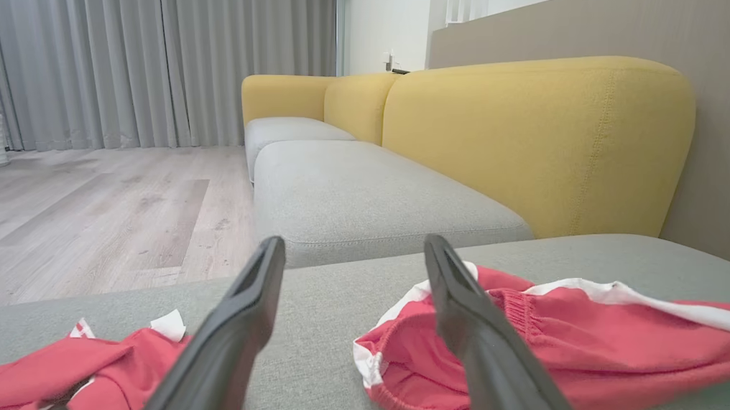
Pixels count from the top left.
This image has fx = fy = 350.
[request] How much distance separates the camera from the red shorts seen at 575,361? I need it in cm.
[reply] 22.3 cm
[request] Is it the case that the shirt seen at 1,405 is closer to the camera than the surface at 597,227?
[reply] Yes
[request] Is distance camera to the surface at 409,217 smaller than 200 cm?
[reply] Yes
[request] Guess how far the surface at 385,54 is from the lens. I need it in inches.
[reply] 93.4 in
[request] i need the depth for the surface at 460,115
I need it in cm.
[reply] 110.9 cm
